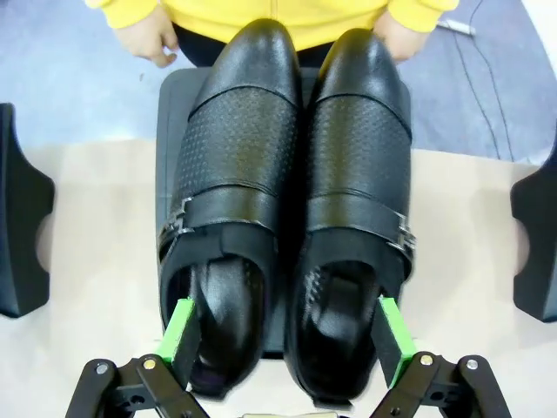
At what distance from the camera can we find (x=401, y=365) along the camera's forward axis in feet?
0.309

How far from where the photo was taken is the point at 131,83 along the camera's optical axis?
1.279 m

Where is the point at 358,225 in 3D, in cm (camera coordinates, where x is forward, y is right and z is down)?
(16.2, 4.1, 0.5)

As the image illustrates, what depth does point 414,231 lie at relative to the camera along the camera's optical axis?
1.099ft

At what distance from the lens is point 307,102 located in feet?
0.765

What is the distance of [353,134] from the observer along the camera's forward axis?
7.07 inches

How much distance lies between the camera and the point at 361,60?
19.4 cm

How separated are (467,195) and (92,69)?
67.00 inches

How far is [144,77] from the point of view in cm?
128.2

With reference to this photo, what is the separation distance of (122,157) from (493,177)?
0.470 meters

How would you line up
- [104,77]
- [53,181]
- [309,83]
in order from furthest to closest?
1. [104,77]
2. [53,181]
3. [309,83]

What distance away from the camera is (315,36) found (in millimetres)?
364

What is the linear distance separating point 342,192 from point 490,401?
12.6cm

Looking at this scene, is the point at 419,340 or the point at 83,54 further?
the point at 83,54

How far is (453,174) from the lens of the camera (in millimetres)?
342

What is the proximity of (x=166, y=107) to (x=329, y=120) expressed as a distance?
139 millimetres

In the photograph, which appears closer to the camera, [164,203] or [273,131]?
[273,131]

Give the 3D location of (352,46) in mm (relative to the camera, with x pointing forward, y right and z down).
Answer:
(200, 52, -120)

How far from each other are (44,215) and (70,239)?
1.88 inches

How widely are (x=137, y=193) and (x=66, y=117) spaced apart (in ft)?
4.553

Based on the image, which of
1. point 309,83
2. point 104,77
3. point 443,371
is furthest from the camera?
point 104,77

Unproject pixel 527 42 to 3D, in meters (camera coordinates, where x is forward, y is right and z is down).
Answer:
(1.206, 1.433, -0.997)

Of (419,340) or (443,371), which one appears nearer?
(443,371)
